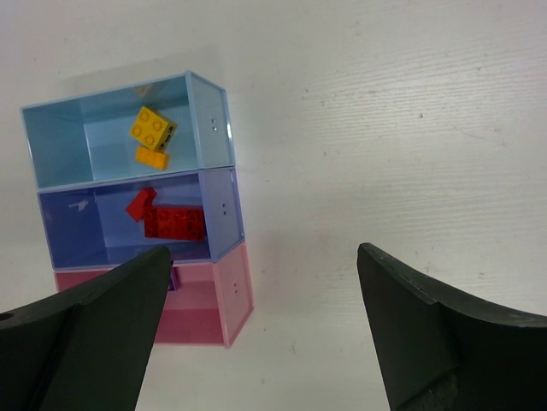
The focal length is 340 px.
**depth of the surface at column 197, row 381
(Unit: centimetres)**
Approximately 37.8 cm.

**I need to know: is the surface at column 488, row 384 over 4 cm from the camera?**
Yes.

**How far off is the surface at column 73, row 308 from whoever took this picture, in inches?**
Approximately 3.2 in.

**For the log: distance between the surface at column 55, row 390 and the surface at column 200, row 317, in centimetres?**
Approximately 27.6 cm.

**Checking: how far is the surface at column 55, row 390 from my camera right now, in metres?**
Approximately 0.072 m.

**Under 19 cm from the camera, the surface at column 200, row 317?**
No.

